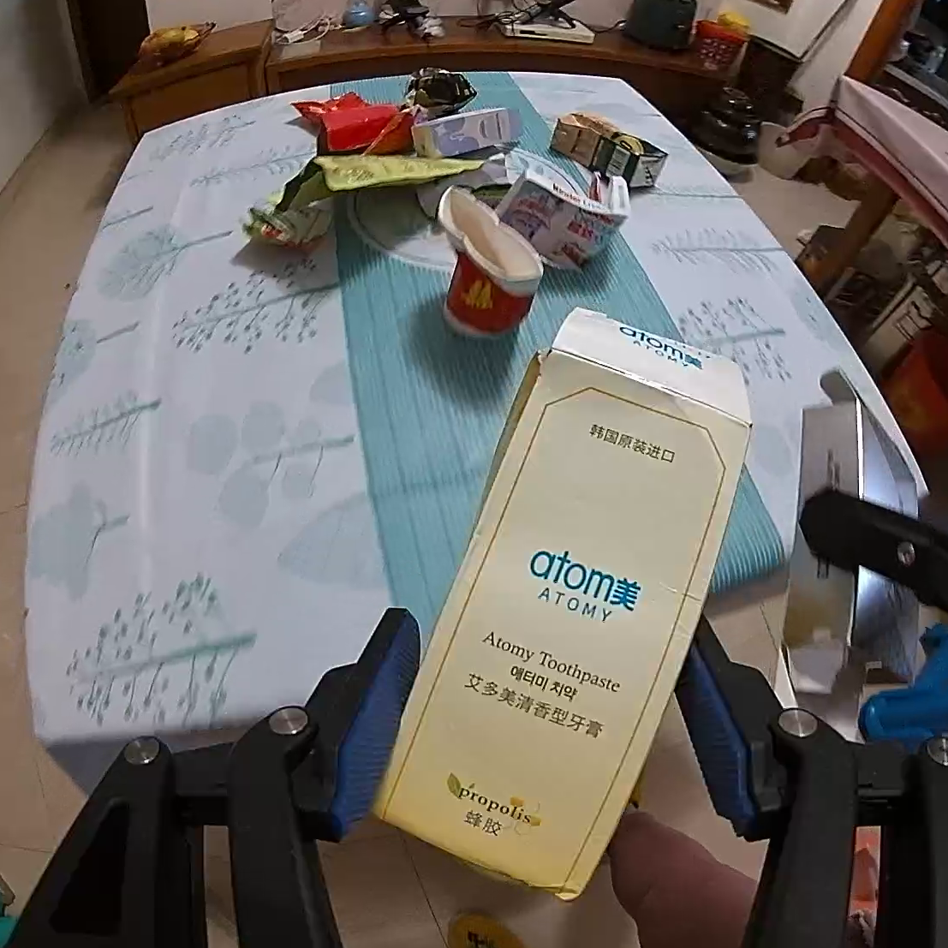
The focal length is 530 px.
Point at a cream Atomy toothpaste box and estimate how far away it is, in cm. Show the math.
Position in the image: (569, 617)
Endpoints: (461, 563), (687, 642)
Apparent span = sqrt((687 - 461)**2 + (642 - 563)**2) = 239 px
Physical span ~ 4.6 cm
Distance from the camera = focal length * physical span / apparent span = 530 * 4.6 / 239 = 10.2 cm
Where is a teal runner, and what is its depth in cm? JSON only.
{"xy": [431, 392], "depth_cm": 30.1}
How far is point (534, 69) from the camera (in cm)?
139.6
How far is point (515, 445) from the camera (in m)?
0.104
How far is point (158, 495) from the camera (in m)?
0.244
